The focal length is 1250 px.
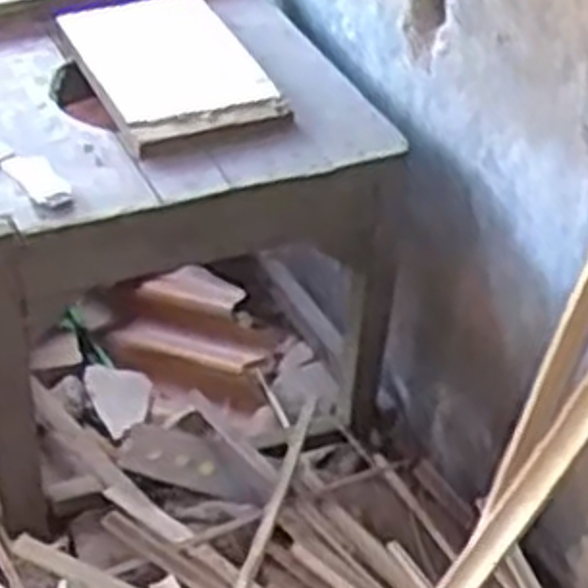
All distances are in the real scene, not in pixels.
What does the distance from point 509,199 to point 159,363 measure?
54.7cm

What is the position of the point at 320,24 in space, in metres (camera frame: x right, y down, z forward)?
(0.027, -0.276, 1.291)

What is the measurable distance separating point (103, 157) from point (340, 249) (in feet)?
0.749

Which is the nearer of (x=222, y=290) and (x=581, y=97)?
(x=581, y=97)

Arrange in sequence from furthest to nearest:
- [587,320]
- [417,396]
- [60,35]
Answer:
[417,396] > [60,35] > [587,320]

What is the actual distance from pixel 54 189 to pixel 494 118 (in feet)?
1.252

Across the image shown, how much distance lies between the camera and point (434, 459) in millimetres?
1345

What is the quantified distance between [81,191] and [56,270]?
70mm

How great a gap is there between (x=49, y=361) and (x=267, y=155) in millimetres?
485

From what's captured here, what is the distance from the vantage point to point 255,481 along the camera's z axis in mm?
1240

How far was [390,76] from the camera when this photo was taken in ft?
3.909

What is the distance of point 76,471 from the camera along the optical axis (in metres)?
1.333

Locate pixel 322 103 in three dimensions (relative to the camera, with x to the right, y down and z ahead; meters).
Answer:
(0.026, -0.172, 1.139)

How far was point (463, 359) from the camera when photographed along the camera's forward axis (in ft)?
4.119

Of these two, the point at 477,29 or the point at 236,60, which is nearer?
the point at 477,29

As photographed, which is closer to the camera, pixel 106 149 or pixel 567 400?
pixel 567 400

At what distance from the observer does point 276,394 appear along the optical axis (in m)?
1.461

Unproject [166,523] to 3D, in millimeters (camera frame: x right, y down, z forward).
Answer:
(-126, 226, 1220)

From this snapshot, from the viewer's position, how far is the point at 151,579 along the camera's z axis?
3.825ft

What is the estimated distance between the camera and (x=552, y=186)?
1.031m

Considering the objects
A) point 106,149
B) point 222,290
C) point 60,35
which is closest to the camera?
point 106,149

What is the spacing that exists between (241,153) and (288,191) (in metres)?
0.062

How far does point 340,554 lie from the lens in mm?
1198
